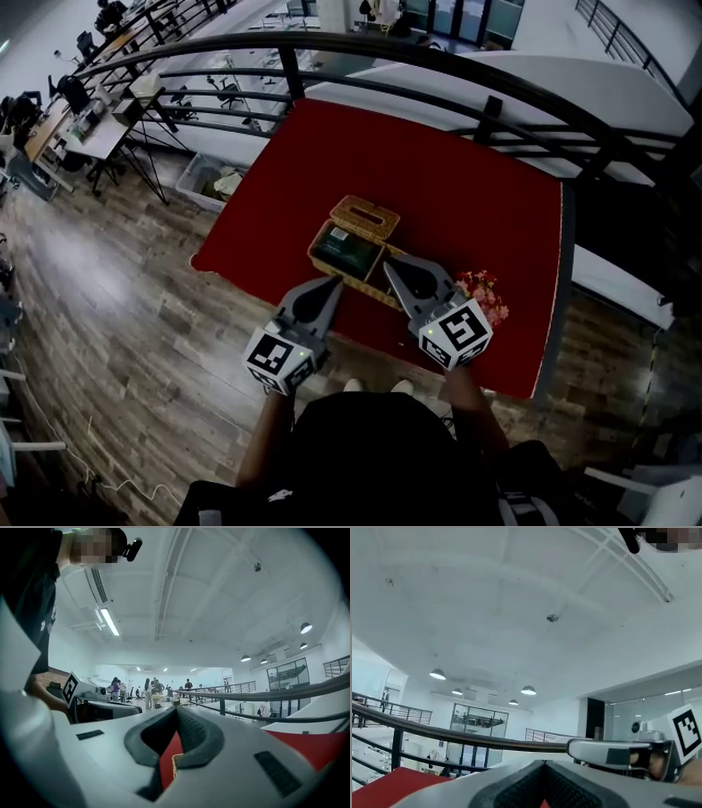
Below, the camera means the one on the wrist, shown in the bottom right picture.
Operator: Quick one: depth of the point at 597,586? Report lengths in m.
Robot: 2.303 meters
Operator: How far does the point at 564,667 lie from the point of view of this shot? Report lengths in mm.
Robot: 4920 millimeters
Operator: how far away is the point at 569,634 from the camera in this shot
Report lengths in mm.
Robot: 3764 millimeters
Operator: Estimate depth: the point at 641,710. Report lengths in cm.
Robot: 336.9 centimeters
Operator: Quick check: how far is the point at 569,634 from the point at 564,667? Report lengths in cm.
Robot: 150.7 centimeters
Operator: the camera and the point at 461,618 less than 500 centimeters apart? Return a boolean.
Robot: true
